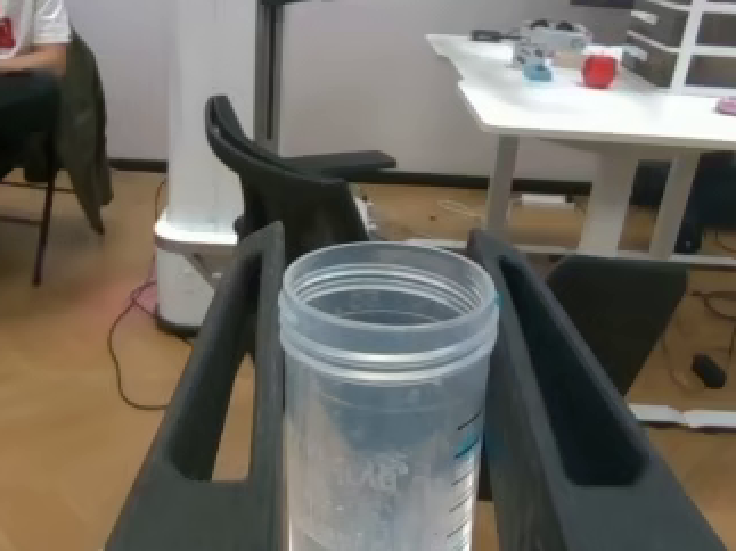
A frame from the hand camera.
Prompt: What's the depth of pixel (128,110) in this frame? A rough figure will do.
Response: 310 cm

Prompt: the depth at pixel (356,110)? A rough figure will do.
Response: 312 cm

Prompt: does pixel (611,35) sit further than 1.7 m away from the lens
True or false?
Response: true

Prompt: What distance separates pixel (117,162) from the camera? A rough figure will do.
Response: 319 cm

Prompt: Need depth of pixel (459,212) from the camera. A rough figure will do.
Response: 299 cm

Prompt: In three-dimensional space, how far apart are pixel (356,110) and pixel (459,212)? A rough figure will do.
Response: 62 cm

